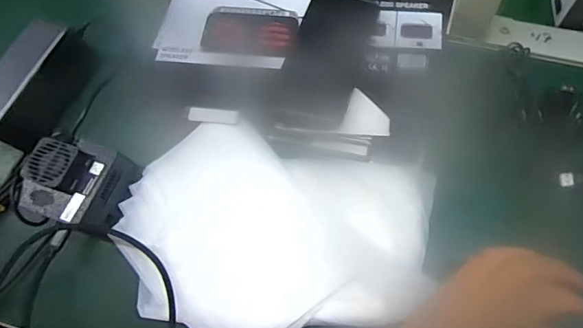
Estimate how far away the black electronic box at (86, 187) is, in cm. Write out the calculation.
Edge pixels: (19, 173), (141, 173)
Real size ≈ 11.3 cm
Size in the image = 141 - 19 = 122 px
Focal length ≈ 420 px
Depth = focal length * real size / size in the image = 420 * 11.3 / 122 = 38.9 cm
